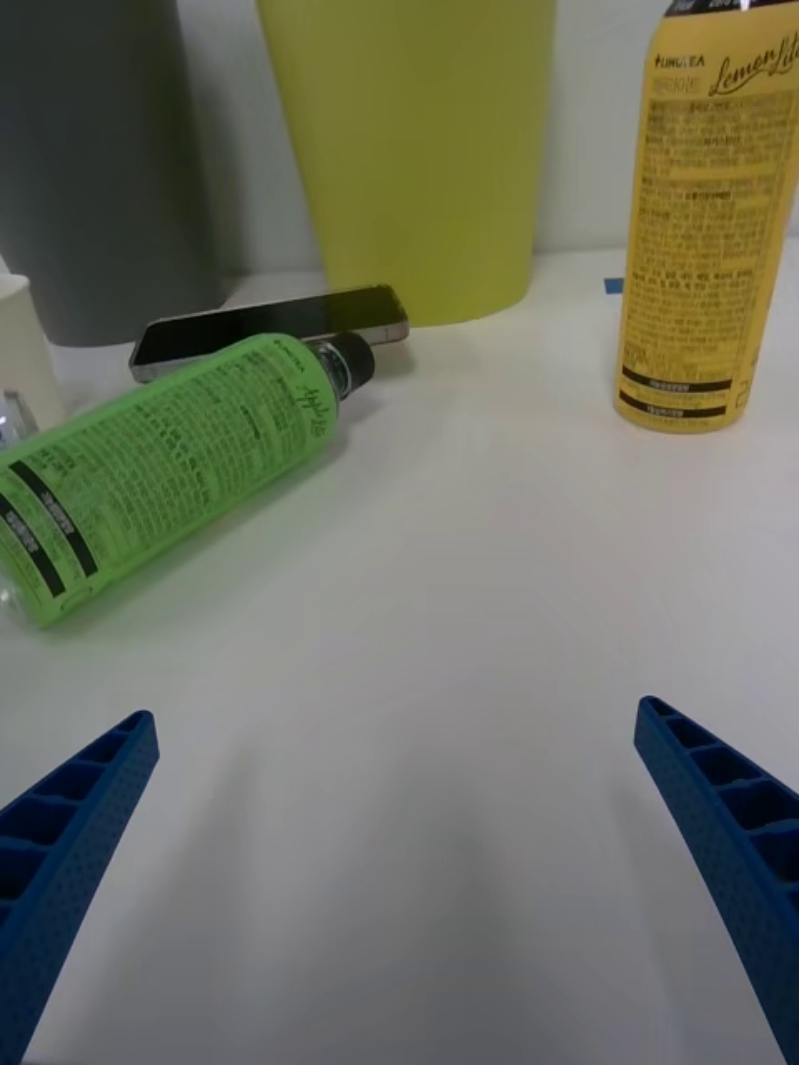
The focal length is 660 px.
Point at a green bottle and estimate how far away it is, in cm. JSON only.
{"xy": [82, 508], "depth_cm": 23.1}
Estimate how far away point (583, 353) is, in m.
0.403
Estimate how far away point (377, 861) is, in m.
0.167
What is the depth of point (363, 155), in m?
0.404
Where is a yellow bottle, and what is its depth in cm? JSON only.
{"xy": [716, 163], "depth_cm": 24.4}
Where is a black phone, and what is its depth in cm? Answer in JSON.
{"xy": [378, 312], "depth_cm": 39.1}
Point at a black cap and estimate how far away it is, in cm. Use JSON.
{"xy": [357, 353], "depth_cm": 33.7}
